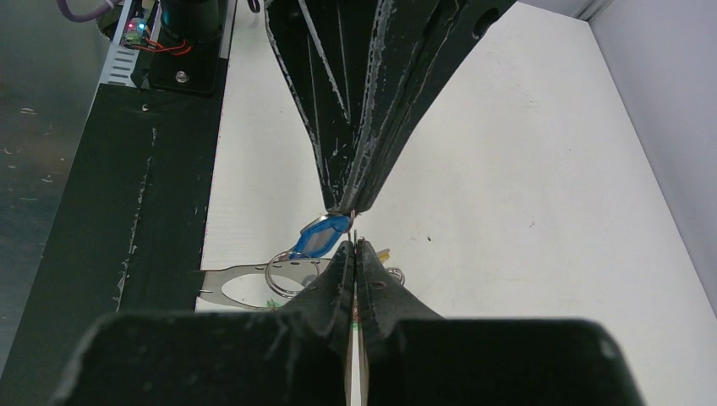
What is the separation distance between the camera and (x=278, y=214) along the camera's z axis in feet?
1.284

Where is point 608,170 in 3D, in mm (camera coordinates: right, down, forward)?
(403, -58, 584)

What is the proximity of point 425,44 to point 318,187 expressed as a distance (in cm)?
32.1

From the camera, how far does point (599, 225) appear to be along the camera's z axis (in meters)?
0.528

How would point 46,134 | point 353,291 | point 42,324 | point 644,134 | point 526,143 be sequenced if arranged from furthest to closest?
point 644,134 > point 526,143 > point 46,134 > point 42,324 > point 353,291

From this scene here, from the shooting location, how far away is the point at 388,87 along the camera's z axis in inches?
4.28

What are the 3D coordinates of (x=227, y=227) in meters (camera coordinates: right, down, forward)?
(-0.133, 0.021, 0.370)

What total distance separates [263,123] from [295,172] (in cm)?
7.4

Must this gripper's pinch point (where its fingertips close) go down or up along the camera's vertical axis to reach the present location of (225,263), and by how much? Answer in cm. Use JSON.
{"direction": "down", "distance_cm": 3.8}

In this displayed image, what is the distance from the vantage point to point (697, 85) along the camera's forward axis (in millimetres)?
586

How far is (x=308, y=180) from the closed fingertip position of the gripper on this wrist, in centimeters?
27.8

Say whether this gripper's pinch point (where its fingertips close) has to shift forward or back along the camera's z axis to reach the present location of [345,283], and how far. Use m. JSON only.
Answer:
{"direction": "back", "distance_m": 0.052}

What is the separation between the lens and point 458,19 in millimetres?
103

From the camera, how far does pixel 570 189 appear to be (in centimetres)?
54.1

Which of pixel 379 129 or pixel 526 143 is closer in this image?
pixel 379 129

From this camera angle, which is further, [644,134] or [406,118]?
[644,134]

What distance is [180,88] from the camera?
1.355 ft

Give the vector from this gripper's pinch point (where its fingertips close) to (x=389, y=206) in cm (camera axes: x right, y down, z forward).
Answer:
(3.7, -1.7, 28.6)

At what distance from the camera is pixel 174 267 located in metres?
0.341

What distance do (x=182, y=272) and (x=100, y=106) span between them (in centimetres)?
20.2

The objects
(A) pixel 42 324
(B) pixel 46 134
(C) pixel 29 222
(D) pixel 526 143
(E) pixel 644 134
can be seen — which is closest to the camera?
(A) pixel 42 324

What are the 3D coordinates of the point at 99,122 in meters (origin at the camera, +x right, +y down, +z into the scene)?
(-0.269, -0.087, 0.374)

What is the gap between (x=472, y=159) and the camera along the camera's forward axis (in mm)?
505

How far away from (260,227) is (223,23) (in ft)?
0.929

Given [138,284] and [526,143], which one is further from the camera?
[526,143]

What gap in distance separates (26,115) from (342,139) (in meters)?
0.399

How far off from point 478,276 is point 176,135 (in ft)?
1.241
